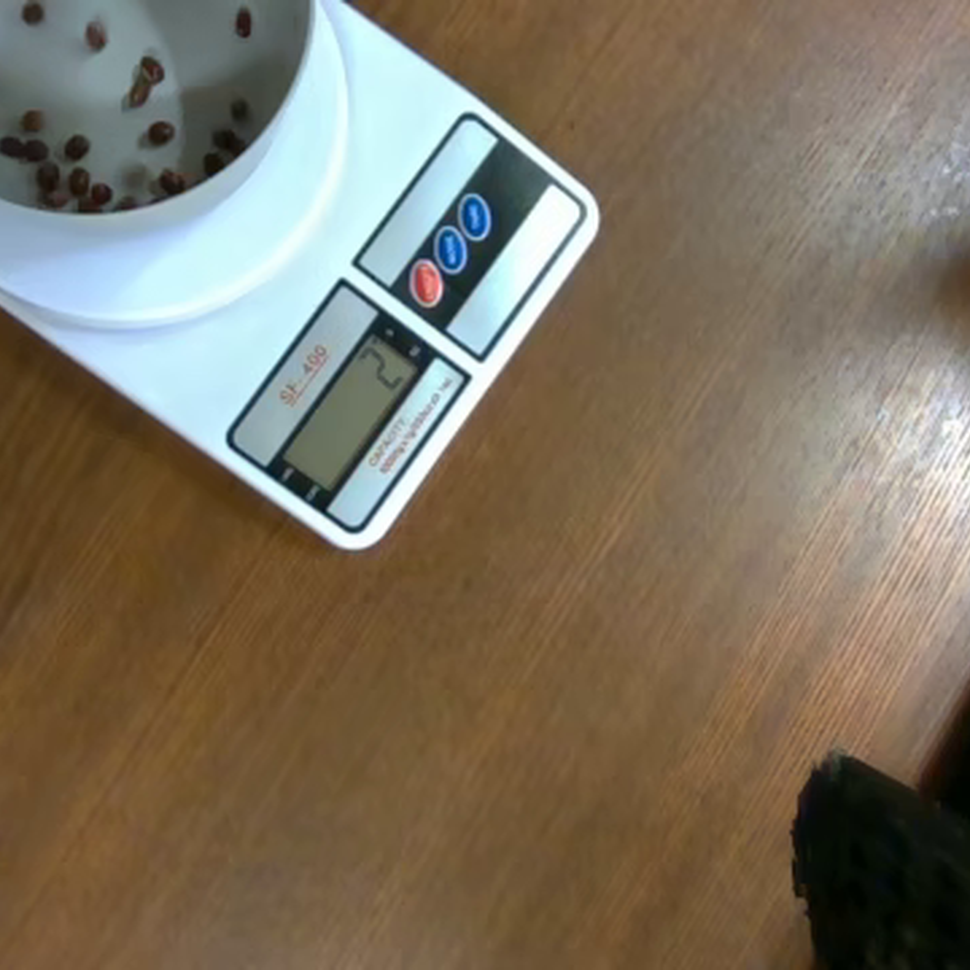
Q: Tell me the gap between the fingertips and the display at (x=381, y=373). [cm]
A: I'd put it at 21.5 centimetres.
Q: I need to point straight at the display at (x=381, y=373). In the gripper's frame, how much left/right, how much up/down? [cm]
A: Shift 0.7 centimetres to the left and 2.4 centimetres down.
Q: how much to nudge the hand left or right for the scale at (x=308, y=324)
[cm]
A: Probably 3.1 centimetres to the left.
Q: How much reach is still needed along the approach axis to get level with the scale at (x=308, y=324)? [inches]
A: The scale at (x=308, y=324): 8.5 inches.
